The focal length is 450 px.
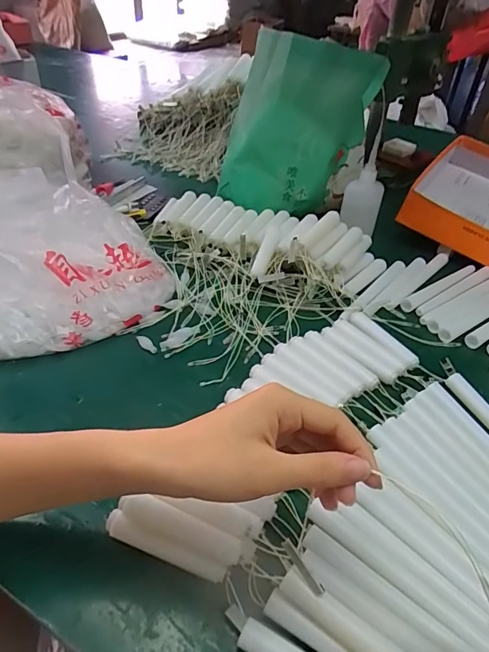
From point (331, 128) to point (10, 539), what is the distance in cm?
55.3

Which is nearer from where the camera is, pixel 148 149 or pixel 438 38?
pixel 438 38

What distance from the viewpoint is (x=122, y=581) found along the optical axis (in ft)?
1.00

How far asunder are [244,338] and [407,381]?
0.17m

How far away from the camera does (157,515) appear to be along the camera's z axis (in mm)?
309

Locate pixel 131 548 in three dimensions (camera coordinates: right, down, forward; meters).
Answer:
(-0.080, 0.158, 0.317)

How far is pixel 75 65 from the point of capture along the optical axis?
1.42 m

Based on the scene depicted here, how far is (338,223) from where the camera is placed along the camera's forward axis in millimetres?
587

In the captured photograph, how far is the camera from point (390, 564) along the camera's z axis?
1.023 ft

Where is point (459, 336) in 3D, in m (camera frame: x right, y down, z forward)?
(0.241, 0.012, 0.503)

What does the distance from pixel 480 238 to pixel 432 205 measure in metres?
0.08

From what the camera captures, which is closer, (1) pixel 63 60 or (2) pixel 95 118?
(2) pixel 95 118

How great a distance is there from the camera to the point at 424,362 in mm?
465

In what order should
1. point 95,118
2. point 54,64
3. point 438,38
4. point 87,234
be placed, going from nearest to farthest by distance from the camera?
1. point 87,234
2. point 438,38
3. point 95,118
4. point 54,64

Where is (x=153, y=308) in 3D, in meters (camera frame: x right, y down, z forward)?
(-0.104, -0.020, 0.516)

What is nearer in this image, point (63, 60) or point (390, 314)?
point (390, 314)

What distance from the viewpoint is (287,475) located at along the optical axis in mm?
235

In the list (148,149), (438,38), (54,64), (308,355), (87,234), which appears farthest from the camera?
(54,64)

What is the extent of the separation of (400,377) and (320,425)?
227 mm

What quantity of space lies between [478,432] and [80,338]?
398 mm

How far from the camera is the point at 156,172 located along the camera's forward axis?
0.83m

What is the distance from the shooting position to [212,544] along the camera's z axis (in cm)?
30.0

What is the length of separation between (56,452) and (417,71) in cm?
73.0
